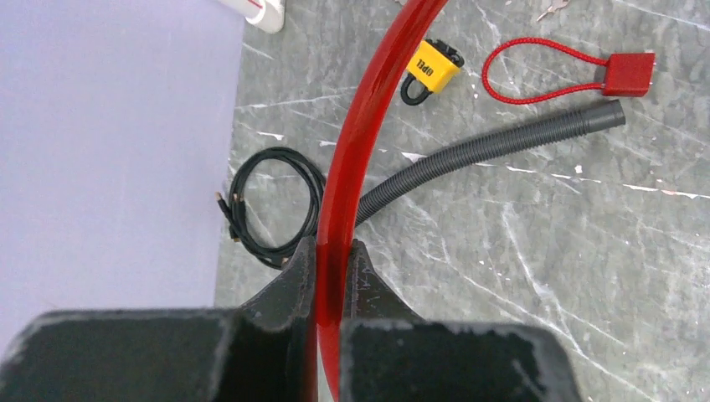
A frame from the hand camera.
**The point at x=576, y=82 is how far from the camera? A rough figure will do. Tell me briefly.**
The range from the camera to the point at x=576, y=82 is 33 centimetres.

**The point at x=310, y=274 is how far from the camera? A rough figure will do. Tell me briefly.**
The range from the camera to the point at x=310, y=274 is 10 centimetres.

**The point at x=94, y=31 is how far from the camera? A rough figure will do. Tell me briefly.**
The range from the camera to the point at x=94, y=31 is 37 centimetres.

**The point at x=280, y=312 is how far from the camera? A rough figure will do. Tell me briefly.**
The range from the camera to the point at x=280, y=312 is 8 centimetres.

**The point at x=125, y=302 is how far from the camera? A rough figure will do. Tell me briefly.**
The range from the camera to the point at x=125, y=302 is 46 centimetres.

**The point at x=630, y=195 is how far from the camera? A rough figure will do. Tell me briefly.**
The range from the camera to the point at x=630, y=195 is 32 centimetres.

